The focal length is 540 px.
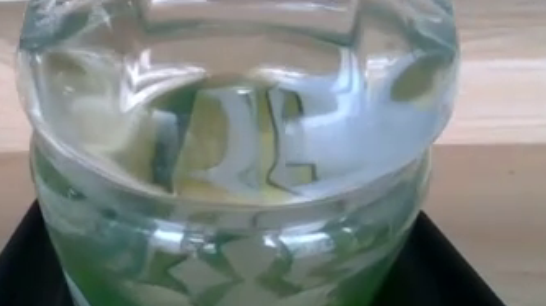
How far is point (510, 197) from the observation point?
0.419m

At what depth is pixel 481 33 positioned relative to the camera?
1.441 ft

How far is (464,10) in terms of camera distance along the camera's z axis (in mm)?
430

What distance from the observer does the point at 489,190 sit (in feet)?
1.393

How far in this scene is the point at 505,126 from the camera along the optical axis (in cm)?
48.3

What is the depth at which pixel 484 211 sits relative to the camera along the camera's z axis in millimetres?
401

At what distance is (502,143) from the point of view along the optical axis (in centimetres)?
48.8

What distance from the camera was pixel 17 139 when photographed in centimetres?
44.3

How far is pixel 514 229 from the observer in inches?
15.15
